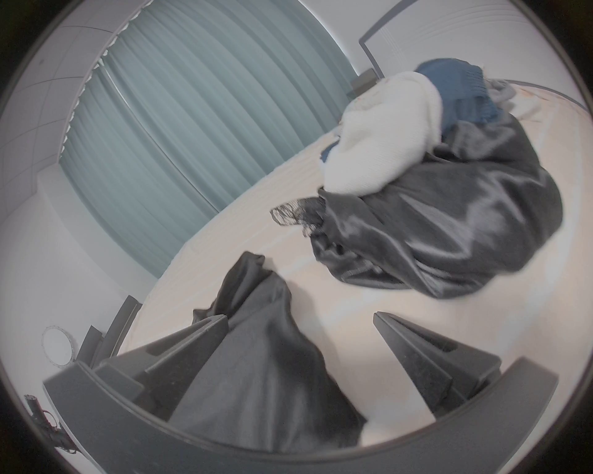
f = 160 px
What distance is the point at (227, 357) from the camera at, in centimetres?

12.1 centimetres.

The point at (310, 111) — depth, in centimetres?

106.6 centimetres.

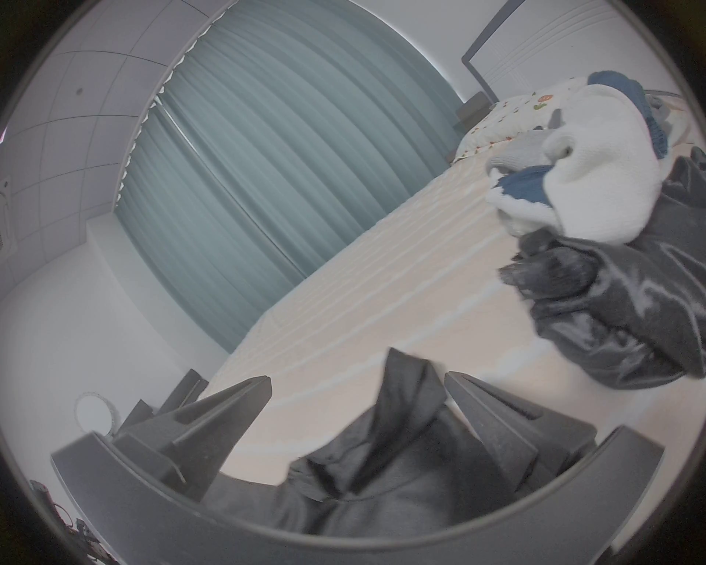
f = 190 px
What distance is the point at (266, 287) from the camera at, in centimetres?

160.0 centimetres.

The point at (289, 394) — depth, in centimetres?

25.5 centimetres.

